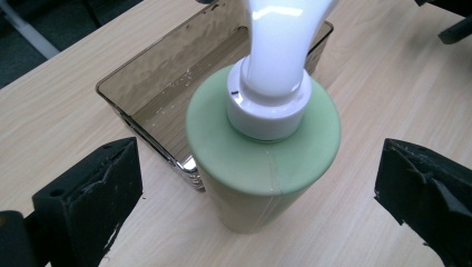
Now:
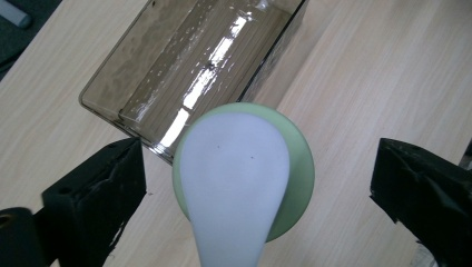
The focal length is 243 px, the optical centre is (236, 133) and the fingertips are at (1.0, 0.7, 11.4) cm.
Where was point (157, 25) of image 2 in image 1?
[185, 48]
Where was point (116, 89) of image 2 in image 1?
[132, 93]
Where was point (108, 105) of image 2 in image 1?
[122, 105]
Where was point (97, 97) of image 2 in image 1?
[114, 92]
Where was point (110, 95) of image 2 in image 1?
[126, 96]
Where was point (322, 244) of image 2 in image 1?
out of view
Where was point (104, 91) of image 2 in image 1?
[121, 90]
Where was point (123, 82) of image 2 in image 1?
[140, 89]
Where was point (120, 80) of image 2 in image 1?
[139, 86]
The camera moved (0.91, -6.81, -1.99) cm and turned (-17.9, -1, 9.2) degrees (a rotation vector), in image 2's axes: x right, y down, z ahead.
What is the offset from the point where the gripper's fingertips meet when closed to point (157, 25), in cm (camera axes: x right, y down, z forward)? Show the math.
Match in image 1: (185, 48)
Lens distortion: small
With the camera's turn undone = (185, 48) rotated by (17.9, 1, -9.2) degrees = (159, -39)
Shift in y = -39 - 25 = -64 px
Pixels from centre = -39 - 133 = -172 px
Depth = (focal length · move down - pixels from centre · move ahead) / shift = (243 · (-6.81) - (-172) · (-1.99)) / (-64) = (-1654.83 - 342.28) / (-64) = -1997.11 / (-64) = 31.2 cm
Right of the camera ≈ -10.2 cm
Down from the camera ≈ -14.1 cm
From the fingertips = (right, down, depth) - fingertips = (-10.2, -14.1, 31.2) - (1.0, 0.7, 11.4) = (-11.2, -14.8, 19.8) cm
Between the fingers? no
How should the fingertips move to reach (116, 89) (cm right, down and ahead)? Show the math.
Match in image 1: (132, 93)
Lens distortion: small
With the camera's turn undone = (132, 93) rotated by (17.9, 1, -9.2) degrees = (115, 28)
Shift in y = 28 - 89 = -61 px
Pixels from centre = 28 - 133 = -105 px
Depth = (focal length · move down - pixels from centre · move ahead) / shift = (243 · (-6.81) - (-105) · (-1.99)) / (-61) = (-1654.83 - 208.95) / (-61) = -1863.78 / (-61) = 30.6 cm
Right of the camera ≈ -15.2 cm
Down from the camera ≈ -5.6 cm
From the fingertips = (right, down, depth) - fingertips = (-15.2, -5.6, 30.6) - (1.0, 0.7, 11.4) = (-16.2, -6.3, 19.2) cm
Between the fingers? no
